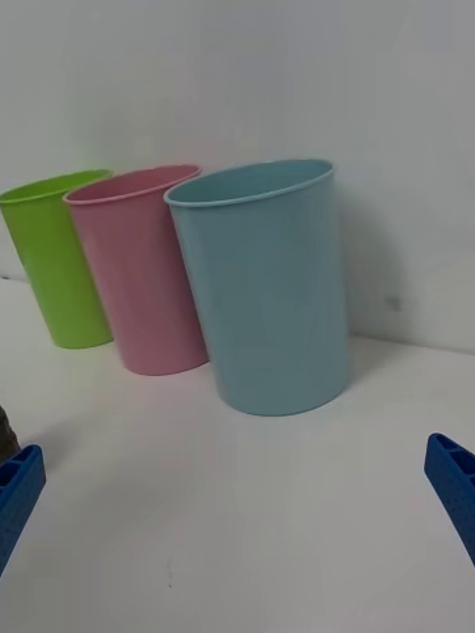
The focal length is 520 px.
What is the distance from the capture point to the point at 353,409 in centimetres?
50.6

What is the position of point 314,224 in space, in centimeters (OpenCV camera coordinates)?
(6.6, -7.9, 44.4)

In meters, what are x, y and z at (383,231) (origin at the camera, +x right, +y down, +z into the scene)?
(0.158, -0.092, 0.557)

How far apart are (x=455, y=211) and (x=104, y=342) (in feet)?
1.600

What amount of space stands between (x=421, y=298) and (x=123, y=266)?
329 millimetres

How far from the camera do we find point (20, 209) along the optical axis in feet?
2.117

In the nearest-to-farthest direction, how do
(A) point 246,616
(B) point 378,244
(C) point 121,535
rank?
(A) point 246,616, (C) point 121,535, (B) point 378,244

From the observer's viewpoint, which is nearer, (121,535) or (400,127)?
(121,535)

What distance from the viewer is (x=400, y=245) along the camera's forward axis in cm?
55.3

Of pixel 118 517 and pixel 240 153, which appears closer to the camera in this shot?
pixel 118 517

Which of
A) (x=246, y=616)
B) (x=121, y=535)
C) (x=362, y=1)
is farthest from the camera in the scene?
(x=362, y=1)

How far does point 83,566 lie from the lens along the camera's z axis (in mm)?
392

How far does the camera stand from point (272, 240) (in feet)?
1.425

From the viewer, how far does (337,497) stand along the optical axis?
1.344 ft

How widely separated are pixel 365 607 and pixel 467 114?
1.343ft

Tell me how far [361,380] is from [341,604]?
255mm

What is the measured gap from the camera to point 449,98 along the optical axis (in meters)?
0.463

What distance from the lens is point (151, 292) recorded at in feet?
1.898

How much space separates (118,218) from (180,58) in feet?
0.736

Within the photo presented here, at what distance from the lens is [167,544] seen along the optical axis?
0.398 meters

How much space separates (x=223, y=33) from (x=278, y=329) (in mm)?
339

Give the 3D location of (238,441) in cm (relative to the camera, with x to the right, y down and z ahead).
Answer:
(0.1, 11.9, 49.5)
